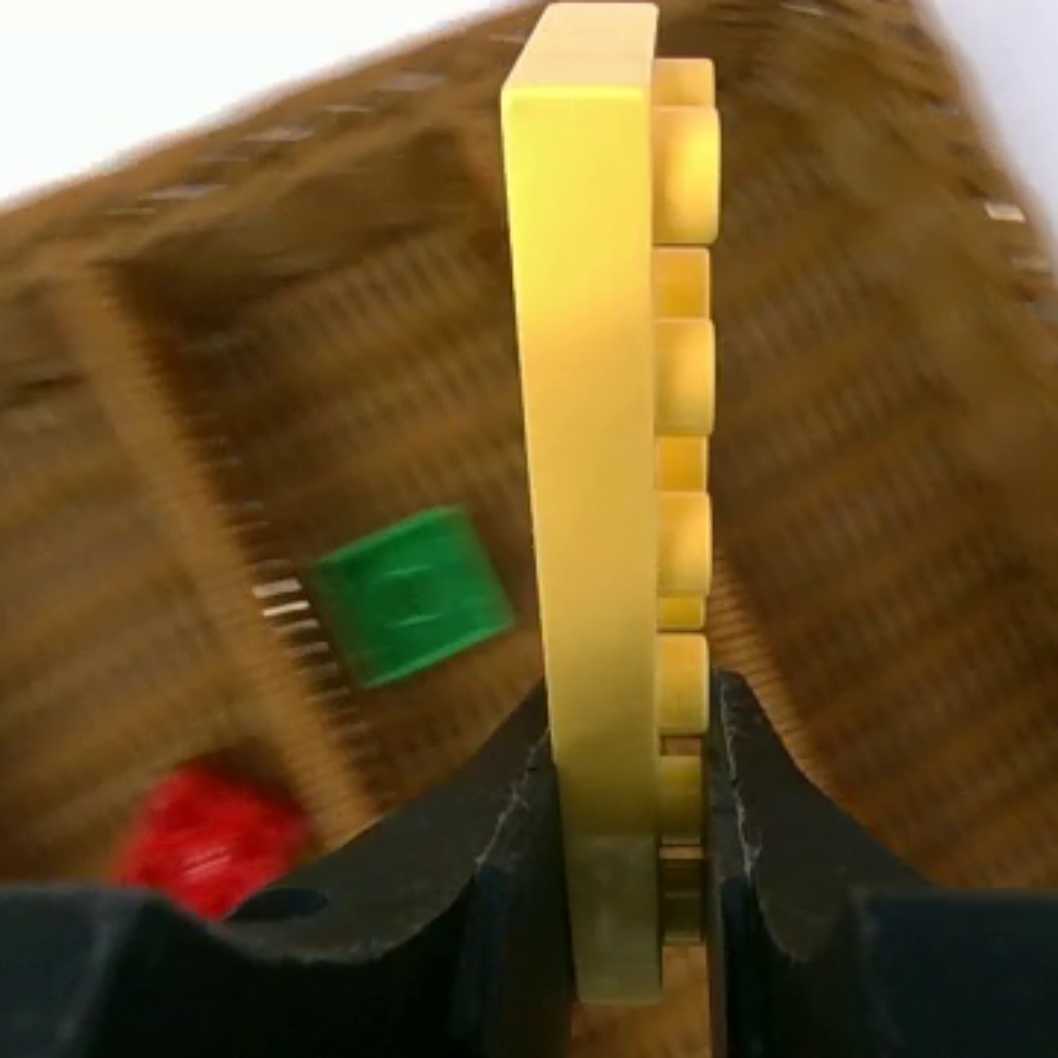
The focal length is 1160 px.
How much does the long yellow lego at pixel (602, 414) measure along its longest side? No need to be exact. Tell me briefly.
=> Probably 10 centimetres.
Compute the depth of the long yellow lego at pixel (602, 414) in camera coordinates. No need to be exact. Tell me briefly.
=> That's 9 centimetres.
